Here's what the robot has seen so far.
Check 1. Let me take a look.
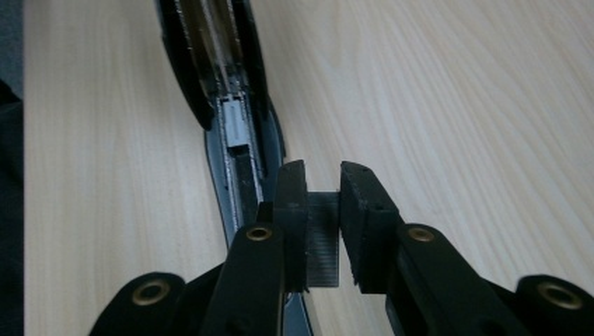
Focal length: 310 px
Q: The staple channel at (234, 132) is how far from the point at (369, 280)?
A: 12.0cm
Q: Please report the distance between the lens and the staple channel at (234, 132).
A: 17.4cm
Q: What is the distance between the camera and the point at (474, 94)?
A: 22.7cm
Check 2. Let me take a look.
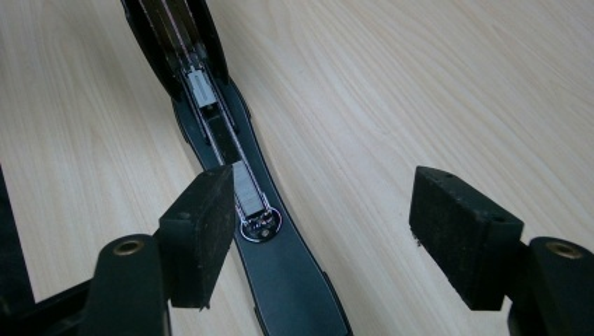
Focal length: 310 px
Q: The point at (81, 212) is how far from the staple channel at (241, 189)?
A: 12.6cm
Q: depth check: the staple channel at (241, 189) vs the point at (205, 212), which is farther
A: the staple channel at (241, 189)
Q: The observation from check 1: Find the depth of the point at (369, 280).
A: 7.8cm
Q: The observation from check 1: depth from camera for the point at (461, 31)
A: 24.3cm
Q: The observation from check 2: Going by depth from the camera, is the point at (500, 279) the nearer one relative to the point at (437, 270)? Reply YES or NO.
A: YES
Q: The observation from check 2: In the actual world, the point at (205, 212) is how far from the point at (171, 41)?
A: 16.6cm
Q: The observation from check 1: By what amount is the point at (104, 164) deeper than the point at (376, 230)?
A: 14.0cm
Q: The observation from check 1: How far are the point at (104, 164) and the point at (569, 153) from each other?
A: 32.9cm
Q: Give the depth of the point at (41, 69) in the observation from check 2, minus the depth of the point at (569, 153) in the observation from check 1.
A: 4.3cm
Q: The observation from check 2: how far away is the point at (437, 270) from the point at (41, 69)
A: 35.2cm
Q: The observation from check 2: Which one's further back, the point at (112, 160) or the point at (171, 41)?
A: the point at (112, 160)
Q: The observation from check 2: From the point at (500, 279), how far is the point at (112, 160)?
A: 24.7cm
